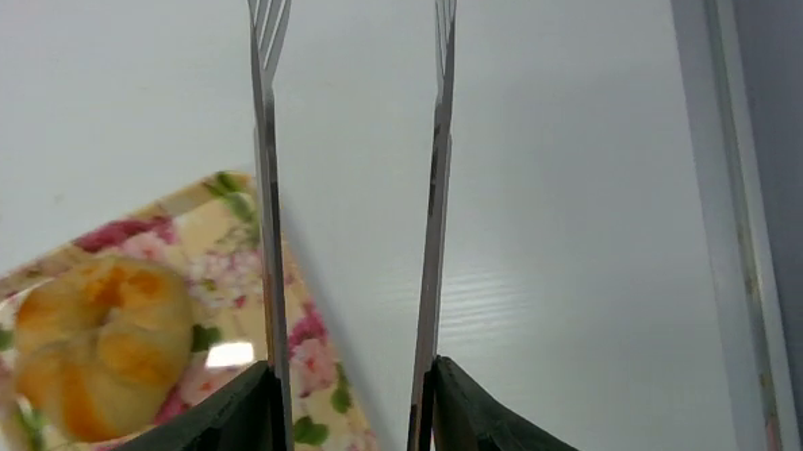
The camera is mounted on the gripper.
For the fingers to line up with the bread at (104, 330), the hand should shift 14.6cm left.
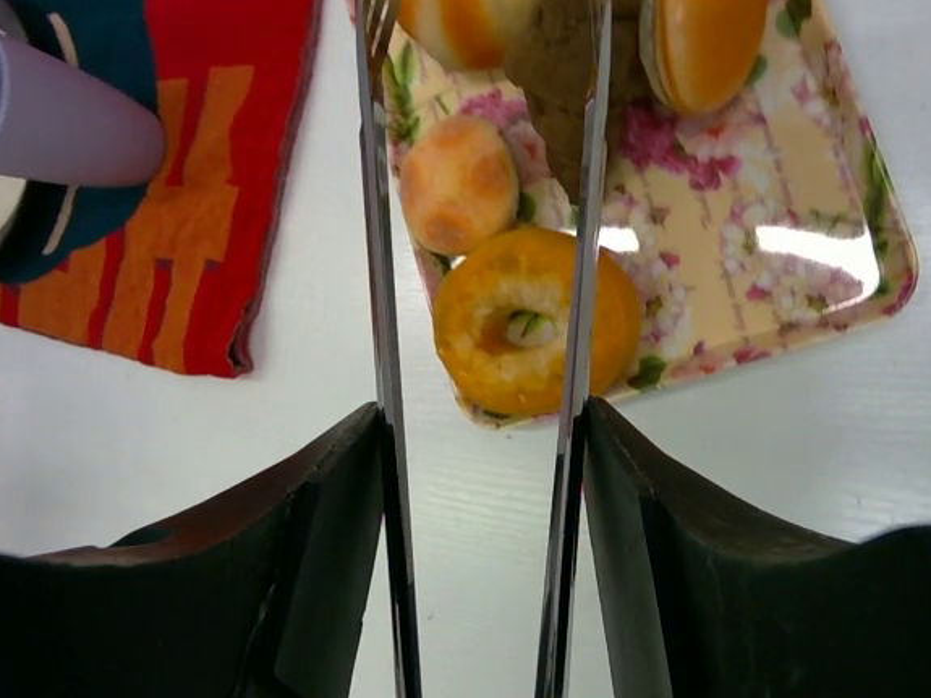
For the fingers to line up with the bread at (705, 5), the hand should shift 8.0cm right.
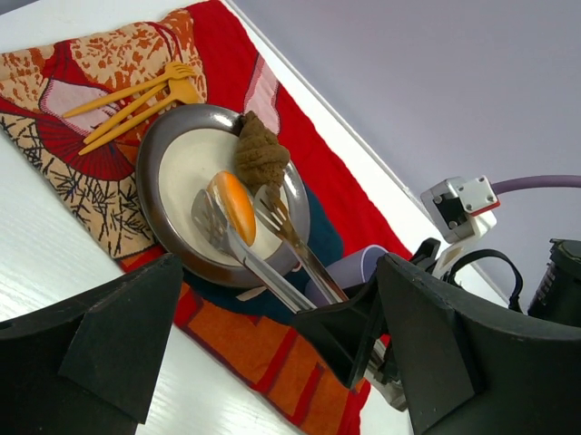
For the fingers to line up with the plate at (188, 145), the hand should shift 11.0cm left.
